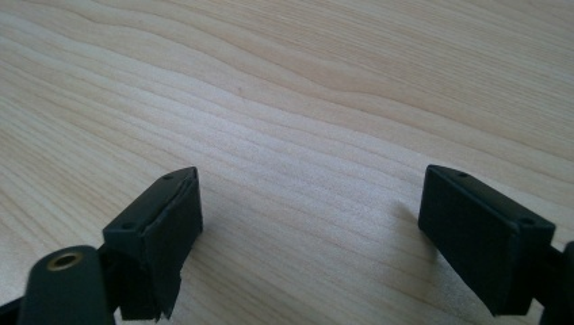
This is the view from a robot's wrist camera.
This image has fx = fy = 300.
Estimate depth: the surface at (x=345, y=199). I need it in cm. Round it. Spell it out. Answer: Eleven centimetres
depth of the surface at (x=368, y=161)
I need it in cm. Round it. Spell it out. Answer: Twelve centimetres
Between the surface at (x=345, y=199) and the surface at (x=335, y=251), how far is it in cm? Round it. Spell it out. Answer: Two centimetres
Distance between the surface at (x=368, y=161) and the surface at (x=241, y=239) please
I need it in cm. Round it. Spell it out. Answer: Six centimetres
